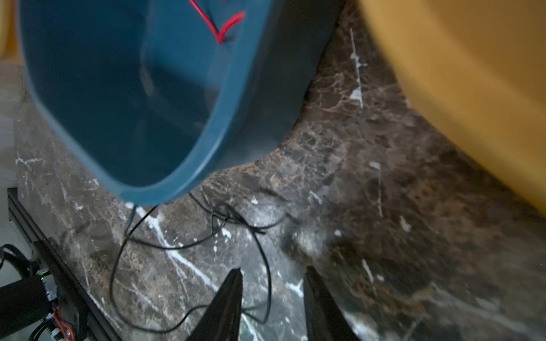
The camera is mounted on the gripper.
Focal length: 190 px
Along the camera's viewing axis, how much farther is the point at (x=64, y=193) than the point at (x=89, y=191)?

approx. 4 cm

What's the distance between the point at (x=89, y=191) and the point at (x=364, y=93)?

approx. 31 cm

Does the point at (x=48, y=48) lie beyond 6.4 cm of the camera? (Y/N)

Y

